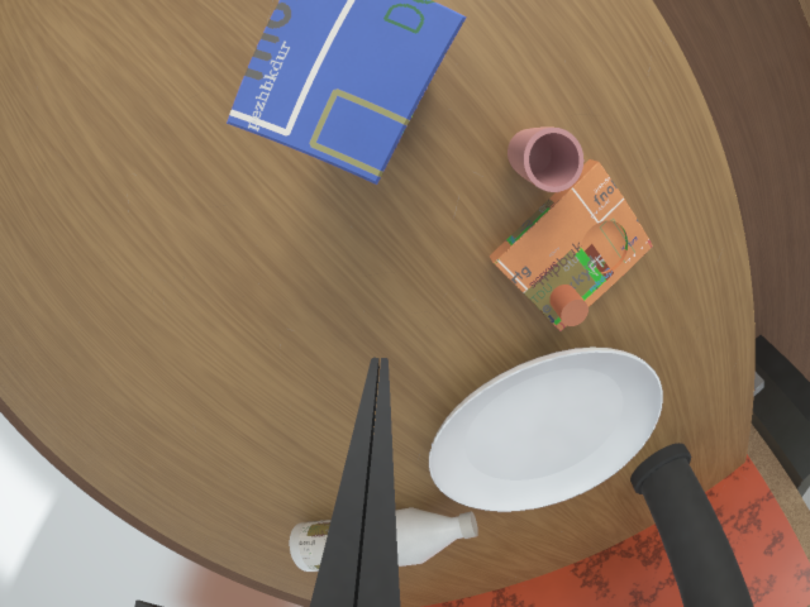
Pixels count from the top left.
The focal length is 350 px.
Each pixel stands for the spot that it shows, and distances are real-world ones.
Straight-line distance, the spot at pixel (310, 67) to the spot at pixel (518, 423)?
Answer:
~0.300 m.
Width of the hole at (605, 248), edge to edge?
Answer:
~0.038 m.
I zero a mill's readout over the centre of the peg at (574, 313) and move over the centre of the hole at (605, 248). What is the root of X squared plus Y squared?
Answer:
~0.044 m.
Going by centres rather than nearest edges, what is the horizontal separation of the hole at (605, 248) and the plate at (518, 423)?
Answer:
~0.186 m.
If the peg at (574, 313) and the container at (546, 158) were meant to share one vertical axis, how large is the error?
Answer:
~0.095 m.
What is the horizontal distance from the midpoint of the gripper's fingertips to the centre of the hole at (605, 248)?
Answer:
~0.138 m.
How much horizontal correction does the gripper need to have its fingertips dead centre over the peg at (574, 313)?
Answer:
~0.115 m.
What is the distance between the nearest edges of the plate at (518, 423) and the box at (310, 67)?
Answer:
~0.162 m.
